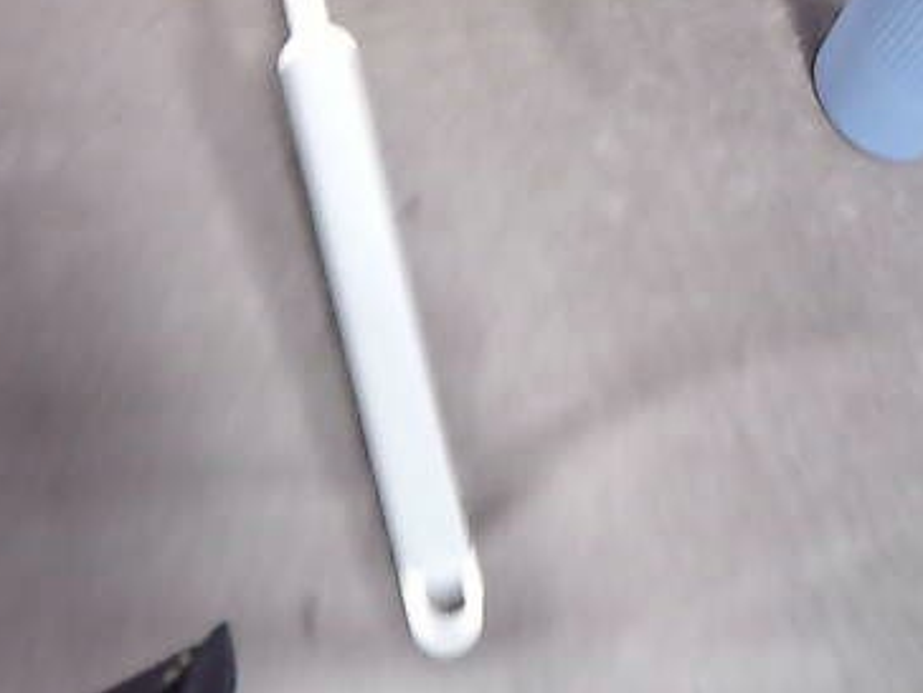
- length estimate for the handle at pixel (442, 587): 7.0 inches
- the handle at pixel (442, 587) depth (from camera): 11.8 inches
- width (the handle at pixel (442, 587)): 0.8 inches
